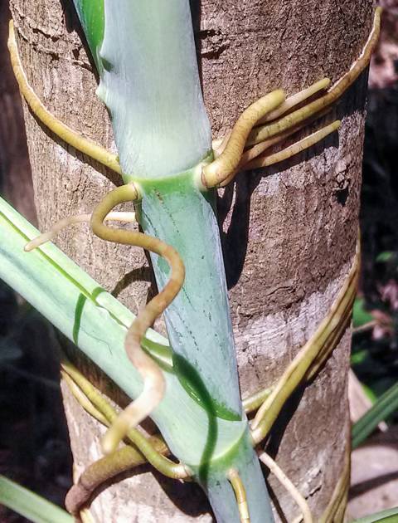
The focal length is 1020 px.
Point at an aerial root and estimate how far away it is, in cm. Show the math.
Location: (143, 315)
Opposite edges: (114, 450), (131, 183)
Size in the image = sqrt((131 - 114)**2 + (450 - 183)**2) = 268 px
True size ~ 9.5 cm
Distance = focal length * true size / size in the image = 1020 * 9.5 / 268 = 36.2 cm
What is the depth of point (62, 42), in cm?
45.8
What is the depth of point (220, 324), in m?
0.457
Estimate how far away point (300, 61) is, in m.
0.456
